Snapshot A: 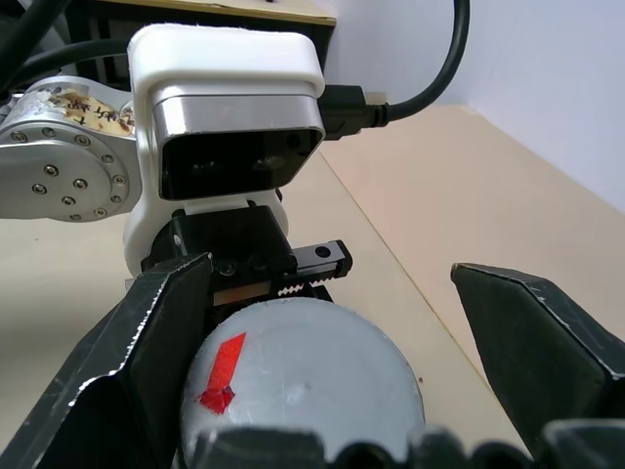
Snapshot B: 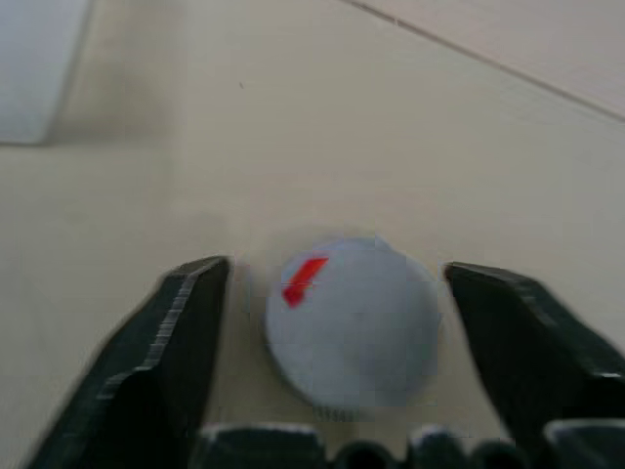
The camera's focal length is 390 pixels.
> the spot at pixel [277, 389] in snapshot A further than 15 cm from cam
no
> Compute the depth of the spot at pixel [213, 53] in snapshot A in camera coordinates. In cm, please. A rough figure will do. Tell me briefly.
Approximately 9 cm.
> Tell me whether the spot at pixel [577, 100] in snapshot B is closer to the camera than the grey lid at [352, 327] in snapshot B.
no
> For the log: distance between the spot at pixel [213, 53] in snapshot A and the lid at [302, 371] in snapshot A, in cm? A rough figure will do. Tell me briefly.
About 7 cm apart.
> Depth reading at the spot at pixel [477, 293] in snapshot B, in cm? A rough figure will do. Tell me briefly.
Roughly 9 cm from the viewpoint.
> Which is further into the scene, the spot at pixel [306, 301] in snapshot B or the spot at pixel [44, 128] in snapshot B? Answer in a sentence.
The more distant is the spot at pixel [44, 128] in snapshot B.
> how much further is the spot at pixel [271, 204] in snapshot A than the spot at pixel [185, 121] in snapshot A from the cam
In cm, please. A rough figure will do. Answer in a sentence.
The spot at pixel [271, 204] in snapshot A is farther by 6 cm.
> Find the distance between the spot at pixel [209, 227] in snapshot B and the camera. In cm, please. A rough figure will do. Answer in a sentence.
I'd say 12 cm.
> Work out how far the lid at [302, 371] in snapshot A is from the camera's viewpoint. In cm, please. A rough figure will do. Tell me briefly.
Approximately 7 cm.
